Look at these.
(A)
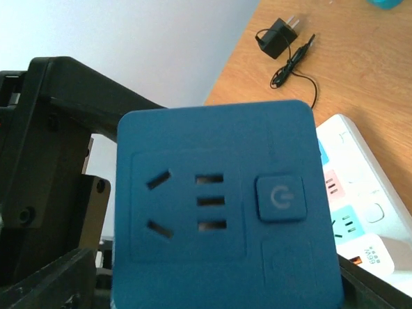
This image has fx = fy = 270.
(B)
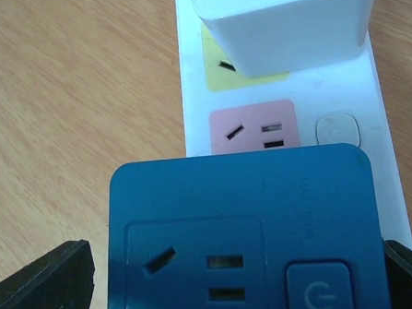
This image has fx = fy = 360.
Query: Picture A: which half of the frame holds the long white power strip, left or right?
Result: Right.
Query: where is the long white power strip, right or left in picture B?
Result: Right.
